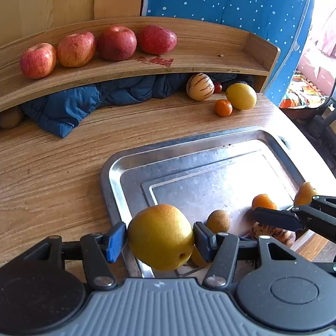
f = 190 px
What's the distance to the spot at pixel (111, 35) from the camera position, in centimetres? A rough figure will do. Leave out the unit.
24
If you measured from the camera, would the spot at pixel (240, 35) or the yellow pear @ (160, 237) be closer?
yellow pear @ (160, 237)
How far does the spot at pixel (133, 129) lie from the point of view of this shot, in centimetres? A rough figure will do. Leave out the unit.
28
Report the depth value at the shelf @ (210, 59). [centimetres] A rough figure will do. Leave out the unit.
34
